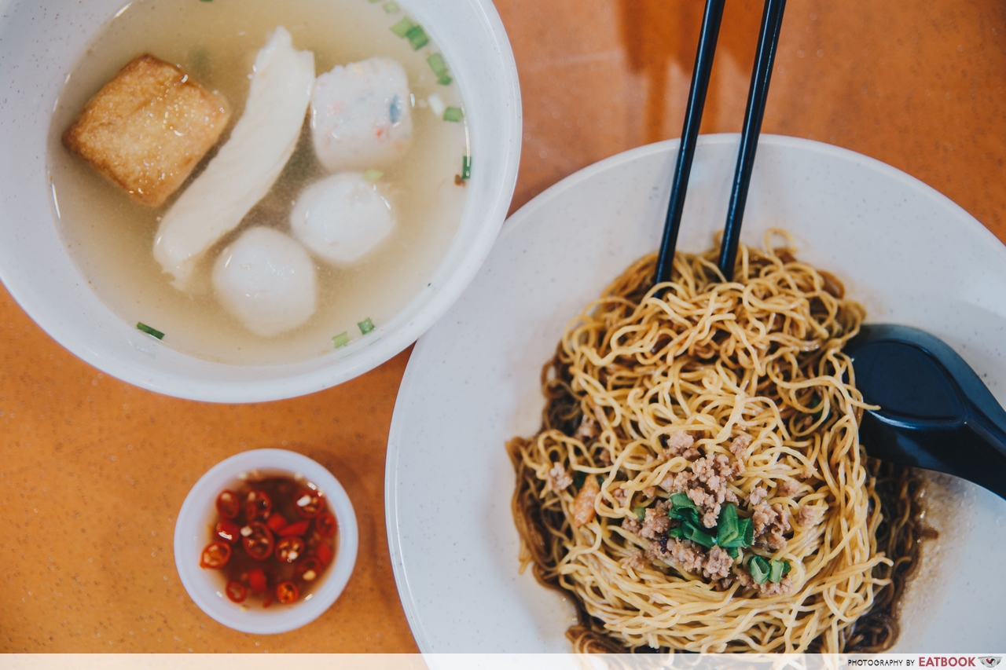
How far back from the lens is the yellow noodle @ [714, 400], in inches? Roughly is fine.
Somewhere near 11 in.
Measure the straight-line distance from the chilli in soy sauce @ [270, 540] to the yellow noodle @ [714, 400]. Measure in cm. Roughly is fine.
Close to 17 cm.
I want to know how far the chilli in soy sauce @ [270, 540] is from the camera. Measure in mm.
300 mm, roughly.
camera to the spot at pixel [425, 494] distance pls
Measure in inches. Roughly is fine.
About 11 in.
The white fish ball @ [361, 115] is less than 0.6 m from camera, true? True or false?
true
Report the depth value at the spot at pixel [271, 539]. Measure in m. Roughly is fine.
Around 0.30 m.
